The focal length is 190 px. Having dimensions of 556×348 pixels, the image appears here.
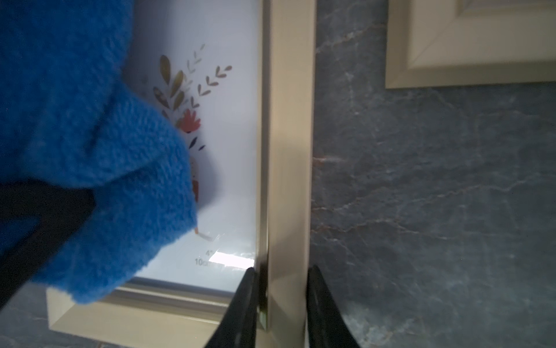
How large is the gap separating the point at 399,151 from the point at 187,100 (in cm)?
10.7

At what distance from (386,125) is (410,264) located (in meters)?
0.062

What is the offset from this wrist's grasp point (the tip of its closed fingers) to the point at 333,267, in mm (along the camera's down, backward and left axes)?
(-5, -5, -24)

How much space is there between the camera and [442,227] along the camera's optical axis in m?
0.089

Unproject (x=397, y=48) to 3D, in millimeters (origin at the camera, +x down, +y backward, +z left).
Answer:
(-47, -80, -50)

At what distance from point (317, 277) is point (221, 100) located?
8.9 centimetres

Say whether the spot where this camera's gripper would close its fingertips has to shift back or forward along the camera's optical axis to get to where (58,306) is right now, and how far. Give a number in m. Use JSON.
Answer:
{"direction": "forward", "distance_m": 0.023}

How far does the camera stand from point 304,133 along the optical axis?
0.078m

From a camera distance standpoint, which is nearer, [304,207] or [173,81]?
[304,207]

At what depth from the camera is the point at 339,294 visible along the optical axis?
0.100 metres

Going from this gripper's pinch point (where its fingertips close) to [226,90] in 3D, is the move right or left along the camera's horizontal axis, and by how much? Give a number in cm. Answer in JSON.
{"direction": "left", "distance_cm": 3.1}

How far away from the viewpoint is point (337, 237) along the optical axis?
0.098m

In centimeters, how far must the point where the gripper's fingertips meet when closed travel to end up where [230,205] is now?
4.7

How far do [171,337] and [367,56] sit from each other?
16.7 cm

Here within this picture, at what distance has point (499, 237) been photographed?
8.5 centimetres

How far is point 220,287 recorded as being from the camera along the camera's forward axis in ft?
0.368

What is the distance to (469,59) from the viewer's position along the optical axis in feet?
0.234

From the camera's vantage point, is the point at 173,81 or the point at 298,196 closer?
the point at 298,196

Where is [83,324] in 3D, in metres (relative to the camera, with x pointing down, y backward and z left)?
(0.085, -0.116, 0.115)

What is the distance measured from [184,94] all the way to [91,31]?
0.123 feet

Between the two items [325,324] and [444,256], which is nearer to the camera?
[325,324]

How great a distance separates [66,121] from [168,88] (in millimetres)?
46

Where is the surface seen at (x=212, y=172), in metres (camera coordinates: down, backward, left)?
(0.000, -0.103, 0.034)

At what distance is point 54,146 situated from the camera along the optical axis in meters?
0.066

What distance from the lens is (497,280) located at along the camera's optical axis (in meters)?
0.086
